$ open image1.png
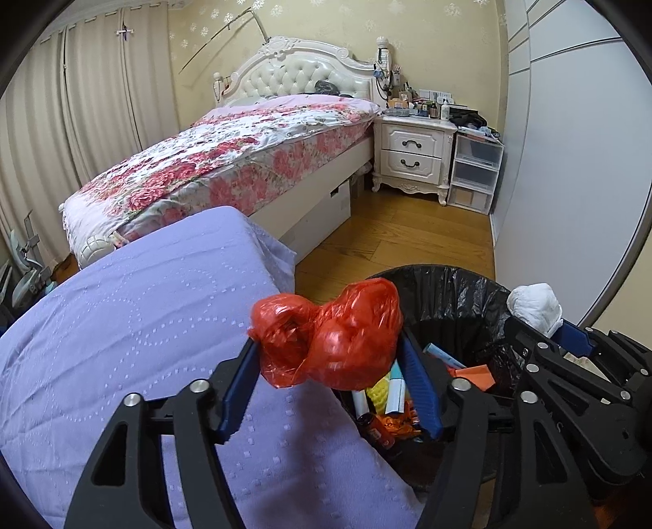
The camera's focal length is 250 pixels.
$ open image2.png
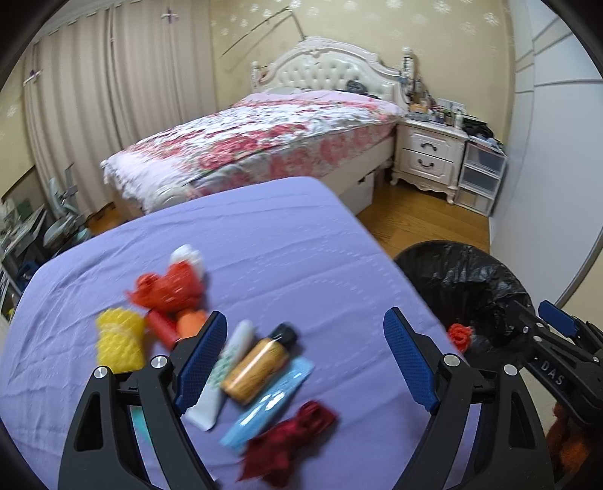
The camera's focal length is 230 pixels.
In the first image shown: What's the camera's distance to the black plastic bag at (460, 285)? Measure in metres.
0.303 m.
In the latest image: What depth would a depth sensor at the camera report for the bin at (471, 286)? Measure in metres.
0.335 m.
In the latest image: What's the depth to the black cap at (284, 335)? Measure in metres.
0.165 m.
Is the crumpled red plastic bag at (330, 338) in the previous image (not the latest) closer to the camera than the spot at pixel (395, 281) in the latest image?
Yes.
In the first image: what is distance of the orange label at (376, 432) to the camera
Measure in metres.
0.233 m.
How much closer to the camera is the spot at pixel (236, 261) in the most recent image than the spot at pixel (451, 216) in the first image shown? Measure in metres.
1.207 m.
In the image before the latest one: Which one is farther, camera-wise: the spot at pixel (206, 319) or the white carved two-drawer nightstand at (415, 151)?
The white carved two-drawer nightstand at (415, 151).
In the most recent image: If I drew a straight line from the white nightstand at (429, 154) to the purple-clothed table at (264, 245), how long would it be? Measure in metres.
1.644 m.
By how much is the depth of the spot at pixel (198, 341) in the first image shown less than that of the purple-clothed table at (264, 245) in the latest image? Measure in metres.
0.108 m.
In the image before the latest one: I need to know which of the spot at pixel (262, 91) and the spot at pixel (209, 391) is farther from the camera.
The spot at pixel (262, 91).
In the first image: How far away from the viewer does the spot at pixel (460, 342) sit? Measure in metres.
0.296 m.
